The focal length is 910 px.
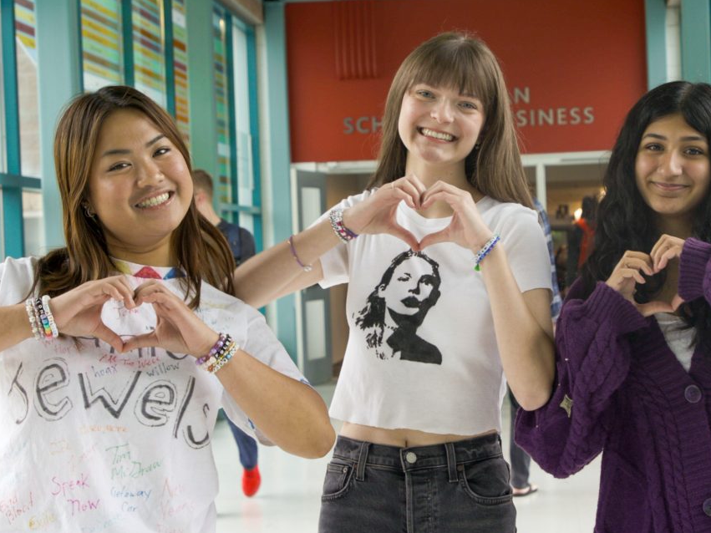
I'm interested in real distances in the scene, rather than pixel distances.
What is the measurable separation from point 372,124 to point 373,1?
1.30m

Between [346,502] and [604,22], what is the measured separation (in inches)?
344

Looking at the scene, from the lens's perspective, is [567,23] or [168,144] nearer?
[168,144]

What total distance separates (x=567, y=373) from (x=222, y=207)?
23.0 ft

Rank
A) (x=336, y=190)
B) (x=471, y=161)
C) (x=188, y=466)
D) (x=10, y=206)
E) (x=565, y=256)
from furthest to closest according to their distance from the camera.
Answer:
(x=336, y=190) → (x=565, y=256) → (x=10, y=206) → (x=471, y=161) → (x=188, y=466)

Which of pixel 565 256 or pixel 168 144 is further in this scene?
pixel 565 256

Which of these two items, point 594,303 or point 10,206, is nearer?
point 594,303

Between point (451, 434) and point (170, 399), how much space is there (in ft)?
1.69

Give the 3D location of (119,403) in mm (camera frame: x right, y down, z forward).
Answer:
(-349, 204, 1390)

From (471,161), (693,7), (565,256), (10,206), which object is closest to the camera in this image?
(471,161)

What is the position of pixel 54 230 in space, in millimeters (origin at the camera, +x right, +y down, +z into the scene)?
(-1556, -189, 4870)

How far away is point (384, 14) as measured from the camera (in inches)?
379

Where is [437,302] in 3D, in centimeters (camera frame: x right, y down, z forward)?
(15, 7, 168)

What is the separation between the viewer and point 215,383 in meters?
1.47

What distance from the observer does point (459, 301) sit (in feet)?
5.45

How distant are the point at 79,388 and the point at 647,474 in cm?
90

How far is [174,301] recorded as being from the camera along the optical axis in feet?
4.35

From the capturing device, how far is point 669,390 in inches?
57.6

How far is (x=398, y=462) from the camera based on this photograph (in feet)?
5.44

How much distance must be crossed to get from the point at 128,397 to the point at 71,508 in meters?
0.17

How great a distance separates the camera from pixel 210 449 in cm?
144

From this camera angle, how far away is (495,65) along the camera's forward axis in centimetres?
173

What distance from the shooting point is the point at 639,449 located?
4.90 ft
